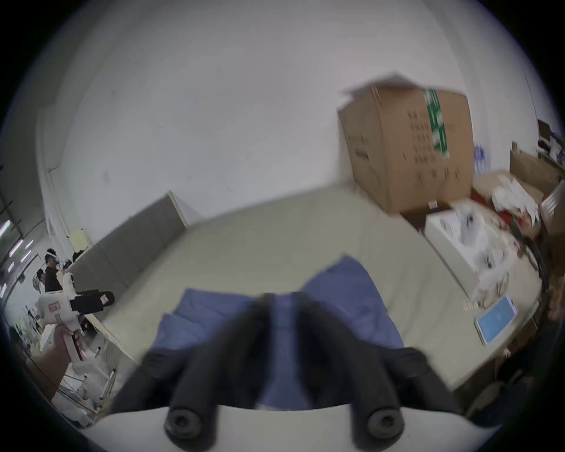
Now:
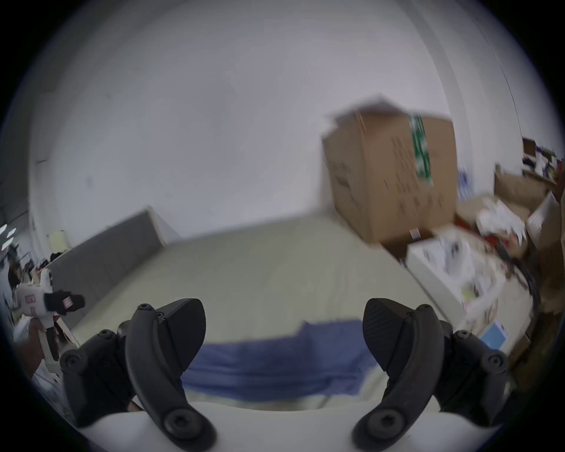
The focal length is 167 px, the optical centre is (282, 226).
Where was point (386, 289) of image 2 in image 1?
[406, 256]
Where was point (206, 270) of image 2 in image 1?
[233, 245]
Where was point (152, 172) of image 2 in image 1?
[169, 157]
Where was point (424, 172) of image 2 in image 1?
[440, 144]
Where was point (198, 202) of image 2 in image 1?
[219, 182]
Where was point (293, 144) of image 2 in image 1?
[309, 119]
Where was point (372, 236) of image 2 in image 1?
[392, 207]
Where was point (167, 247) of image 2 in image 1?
[191, 228]
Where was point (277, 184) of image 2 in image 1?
[295, 159]
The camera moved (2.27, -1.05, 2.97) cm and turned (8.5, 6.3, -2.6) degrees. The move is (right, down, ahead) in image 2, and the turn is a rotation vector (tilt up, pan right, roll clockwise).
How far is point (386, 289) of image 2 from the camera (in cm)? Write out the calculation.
Same point in image 1: (406, 256)
Lens distortion: too large to triangulate
Depth by eye ≈ 38.2 cm
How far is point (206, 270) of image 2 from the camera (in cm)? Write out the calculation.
Same point in image 1: (233, 245)
Lens distortion: too large to triangulate
Depth by eye ≈ 72.1 cm
